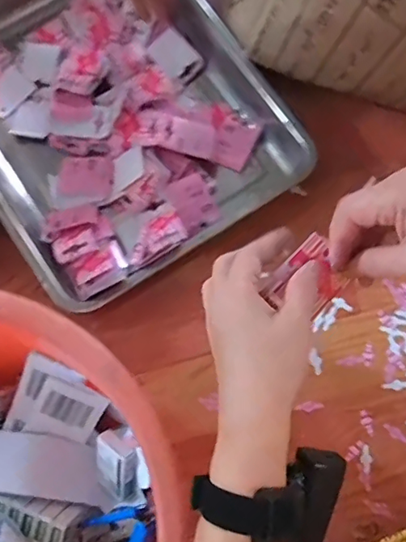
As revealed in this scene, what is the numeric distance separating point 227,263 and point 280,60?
0.39 m

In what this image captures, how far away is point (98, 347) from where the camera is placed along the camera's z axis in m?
0.46

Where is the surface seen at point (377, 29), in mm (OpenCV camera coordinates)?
(171, -228, 538)

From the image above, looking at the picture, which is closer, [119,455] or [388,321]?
[119,455]

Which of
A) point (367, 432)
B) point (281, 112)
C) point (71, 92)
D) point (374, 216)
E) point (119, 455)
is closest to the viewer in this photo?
point (374, 216)

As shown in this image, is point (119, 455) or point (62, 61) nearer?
point (119, 455)

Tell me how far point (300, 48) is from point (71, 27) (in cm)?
31.4

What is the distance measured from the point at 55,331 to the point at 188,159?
29.6 cm

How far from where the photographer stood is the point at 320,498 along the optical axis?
0.32 m

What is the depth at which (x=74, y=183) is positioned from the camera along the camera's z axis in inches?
27.16

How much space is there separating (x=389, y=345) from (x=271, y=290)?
274 millimetres

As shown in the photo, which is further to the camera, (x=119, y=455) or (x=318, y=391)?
(x=318, y=391)

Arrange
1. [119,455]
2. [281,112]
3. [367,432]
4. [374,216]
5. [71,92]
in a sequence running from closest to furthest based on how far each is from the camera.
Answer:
[374,216]
[119,455]
[367,432]
[281,112]
[71,92]

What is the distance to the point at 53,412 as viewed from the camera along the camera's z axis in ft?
1.74

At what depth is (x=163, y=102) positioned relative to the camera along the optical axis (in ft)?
2.29

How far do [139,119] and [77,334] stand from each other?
0.32 metres

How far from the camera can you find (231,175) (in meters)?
0.68

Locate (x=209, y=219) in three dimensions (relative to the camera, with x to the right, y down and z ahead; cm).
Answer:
(1.0, -5.8, 66.2)

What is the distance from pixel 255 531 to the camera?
28.4 centimetres

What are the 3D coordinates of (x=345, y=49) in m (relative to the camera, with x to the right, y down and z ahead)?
(0.154, -0.228, 0.589)

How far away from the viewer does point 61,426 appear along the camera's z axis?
535 mm

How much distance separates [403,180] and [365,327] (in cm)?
30.8

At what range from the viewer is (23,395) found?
53.8cm
